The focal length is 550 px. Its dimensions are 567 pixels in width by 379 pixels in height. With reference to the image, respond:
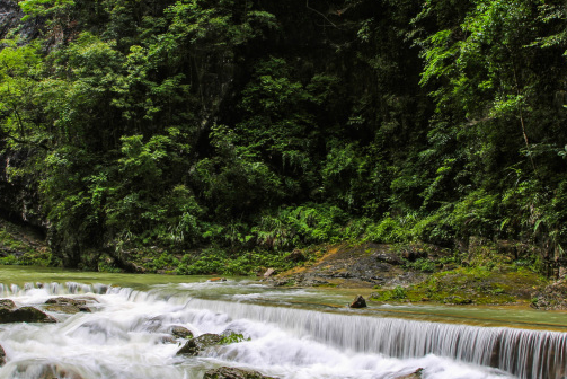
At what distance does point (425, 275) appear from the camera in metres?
10.5

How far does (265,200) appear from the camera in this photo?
14.9 meters

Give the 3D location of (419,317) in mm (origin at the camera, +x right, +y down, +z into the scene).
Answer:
(1667, 1537, 6953)

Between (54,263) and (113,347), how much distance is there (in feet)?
33.2

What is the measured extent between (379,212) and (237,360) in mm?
7258

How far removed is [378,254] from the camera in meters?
11.7

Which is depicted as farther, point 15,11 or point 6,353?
point 15,11

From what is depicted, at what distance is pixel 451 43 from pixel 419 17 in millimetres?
998

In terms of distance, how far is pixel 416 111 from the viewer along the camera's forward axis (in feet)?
45.7

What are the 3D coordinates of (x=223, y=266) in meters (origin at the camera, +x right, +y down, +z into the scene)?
(-1.46, 1.85, 13.80)

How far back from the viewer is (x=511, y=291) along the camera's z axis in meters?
8.83

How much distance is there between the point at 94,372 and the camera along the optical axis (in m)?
6.68

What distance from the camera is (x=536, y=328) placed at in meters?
5.89

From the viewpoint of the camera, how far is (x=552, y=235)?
30.9 ft

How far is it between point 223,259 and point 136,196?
9.27ft

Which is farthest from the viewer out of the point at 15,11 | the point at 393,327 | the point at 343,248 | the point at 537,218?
the point at 15,11

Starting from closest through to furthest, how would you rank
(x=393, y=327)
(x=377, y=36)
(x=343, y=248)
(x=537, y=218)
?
(x=393, y=327) → (x=537, y=218) → (x=343, y=248) → (x=377, y=36)

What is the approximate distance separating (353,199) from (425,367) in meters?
8.12

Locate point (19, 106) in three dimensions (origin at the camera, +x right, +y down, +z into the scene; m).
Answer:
(-7.60, -2.42, 15.74)

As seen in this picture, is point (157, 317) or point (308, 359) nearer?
point (308, 359)

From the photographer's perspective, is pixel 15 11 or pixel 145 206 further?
pixel 15 11

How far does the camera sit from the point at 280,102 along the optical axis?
50.4ft

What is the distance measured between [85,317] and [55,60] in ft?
30.7
